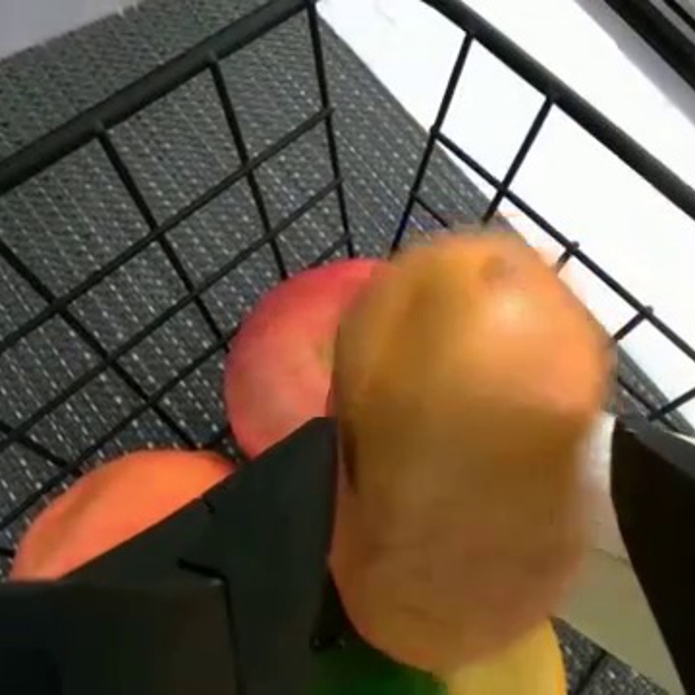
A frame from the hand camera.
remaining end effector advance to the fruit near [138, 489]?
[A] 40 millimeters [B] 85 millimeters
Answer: A
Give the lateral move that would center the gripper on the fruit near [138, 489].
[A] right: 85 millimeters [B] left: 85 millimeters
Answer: B
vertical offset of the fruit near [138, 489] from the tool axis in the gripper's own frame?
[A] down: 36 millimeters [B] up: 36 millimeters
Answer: A
